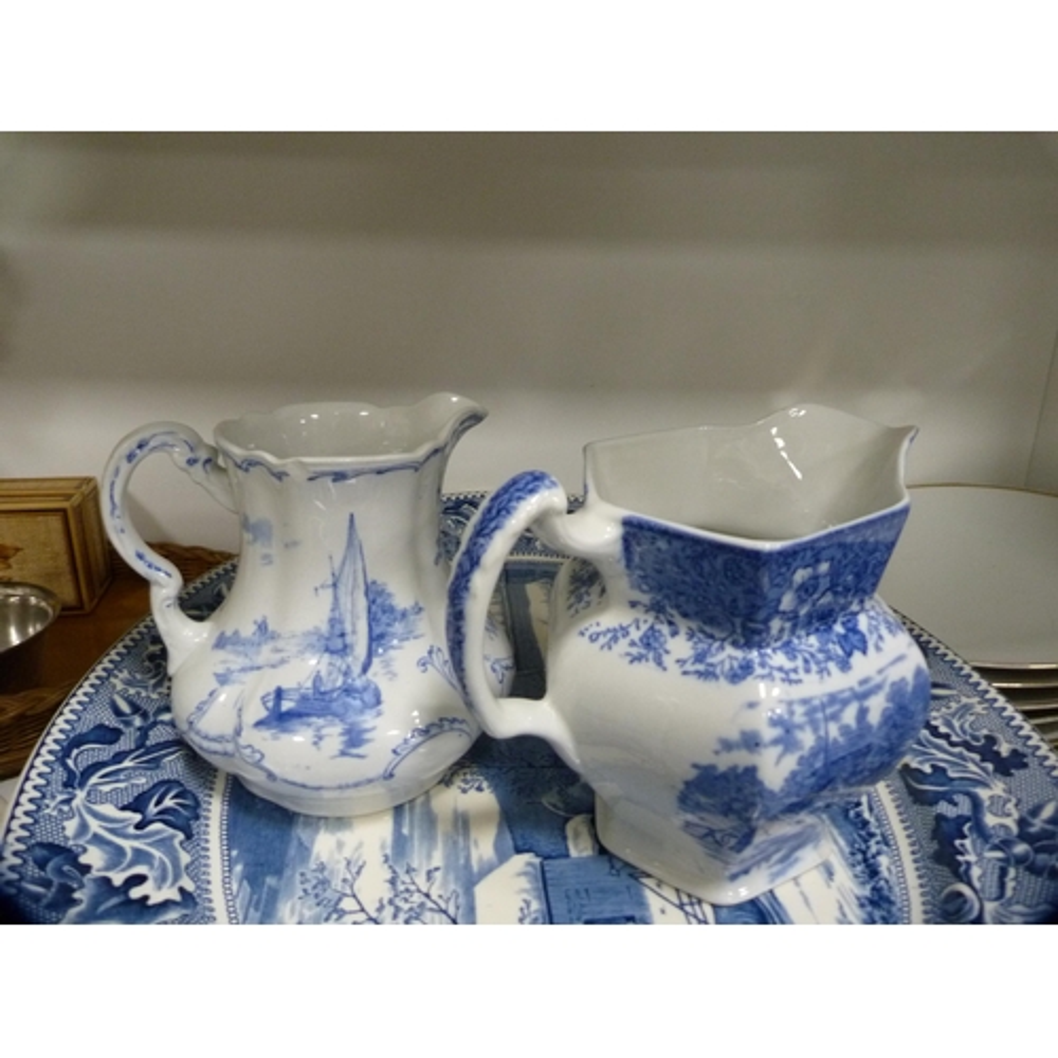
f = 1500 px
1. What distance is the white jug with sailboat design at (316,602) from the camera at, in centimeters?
Approx. 52 centimeters.
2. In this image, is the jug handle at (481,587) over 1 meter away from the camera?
No.
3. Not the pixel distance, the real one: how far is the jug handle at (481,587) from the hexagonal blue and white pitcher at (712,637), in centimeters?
Approx. 7 centimeters.
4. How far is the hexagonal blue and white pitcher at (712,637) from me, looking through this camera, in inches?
Approx. 18 inches.
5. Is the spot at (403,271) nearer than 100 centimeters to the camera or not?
Yes.
